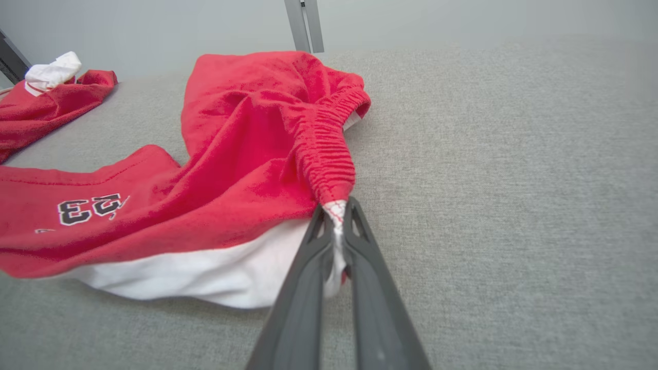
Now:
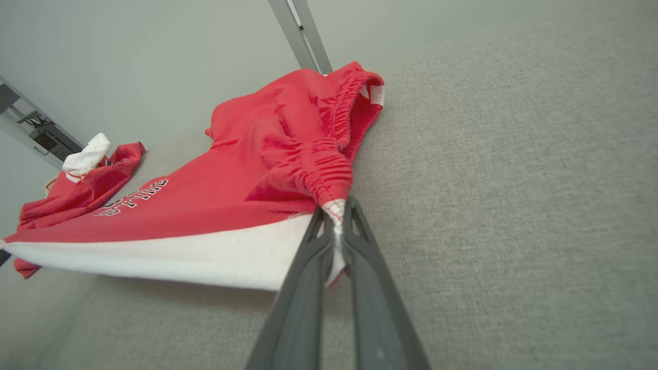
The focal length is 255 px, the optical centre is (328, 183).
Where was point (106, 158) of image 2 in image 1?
[75, 78]
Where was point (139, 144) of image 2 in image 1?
[112, 73]
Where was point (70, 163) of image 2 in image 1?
[35, 73]
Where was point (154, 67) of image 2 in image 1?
out of view
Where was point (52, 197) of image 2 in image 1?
[6, 104]
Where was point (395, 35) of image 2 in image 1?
[387, 37]
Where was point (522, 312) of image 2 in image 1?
[455, 234]
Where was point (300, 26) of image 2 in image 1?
[302, 3]
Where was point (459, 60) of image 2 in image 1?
[441, 64]
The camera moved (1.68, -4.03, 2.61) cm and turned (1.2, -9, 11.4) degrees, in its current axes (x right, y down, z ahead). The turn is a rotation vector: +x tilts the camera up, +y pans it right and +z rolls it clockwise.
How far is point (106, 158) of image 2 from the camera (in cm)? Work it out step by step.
Match in image 1: (75, 78)
Lens distortion: too large to triangulate
Estimated depth ~ 41.6 cm
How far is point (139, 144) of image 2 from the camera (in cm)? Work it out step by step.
Match in image 1: (112, 73)
Lens distortion: too large to triangulate
Estimated depth ~ 48.6 cm
